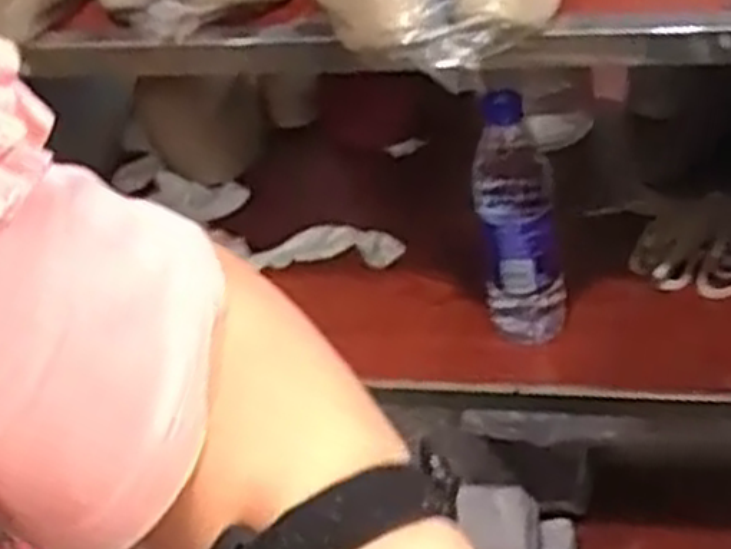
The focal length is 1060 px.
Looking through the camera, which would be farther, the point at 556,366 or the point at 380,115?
the point at 380,115

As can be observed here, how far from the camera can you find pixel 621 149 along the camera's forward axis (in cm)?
122.1

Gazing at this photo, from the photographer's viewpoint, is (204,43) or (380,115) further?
(380,115)

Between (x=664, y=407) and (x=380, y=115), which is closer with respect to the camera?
(x=664, y=407)

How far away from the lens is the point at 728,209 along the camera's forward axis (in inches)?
38.01

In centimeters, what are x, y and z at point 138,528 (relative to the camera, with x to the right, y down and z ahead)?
(-5.8, 6.6, 29.2)

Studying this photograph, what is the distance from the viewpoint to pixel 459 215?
117.2 centimetres

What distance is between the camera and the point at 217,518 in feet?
0.994

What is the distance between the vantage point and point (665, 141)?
1.172 metres

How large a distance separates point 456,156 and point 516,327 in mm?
287

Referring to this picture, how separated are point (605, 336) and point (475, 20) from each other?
1.152ft

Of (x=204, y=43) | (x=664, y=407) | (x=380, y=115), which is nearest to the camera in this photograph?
(x=204, y=43)

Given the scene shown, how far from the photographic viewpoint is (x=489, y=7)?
0.626 metres

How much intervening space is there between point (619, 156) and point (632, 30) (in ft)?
1.959

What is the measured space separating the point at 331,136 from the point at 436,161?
145mm

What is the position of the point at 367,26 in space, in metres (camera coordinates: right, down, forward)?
(0.002, -0.149, 0.636)

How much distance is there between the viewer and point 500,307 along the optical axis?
911mm

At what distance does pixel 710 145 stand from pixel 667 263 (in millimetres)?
263

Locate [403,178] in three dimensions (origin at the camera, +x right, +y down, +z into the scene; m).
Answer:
(0.044, -0.110, 1.213)

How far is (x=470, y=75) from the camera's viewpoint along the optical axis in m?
0.638

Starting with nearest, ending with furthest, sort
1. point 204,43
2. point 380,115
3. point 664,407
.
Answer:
1. point 204,43
2. point 664,407
3. point 380,115

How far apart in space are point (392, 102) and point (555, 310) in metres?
0.376

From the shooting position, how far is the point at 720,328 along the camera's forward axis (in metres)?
0.873
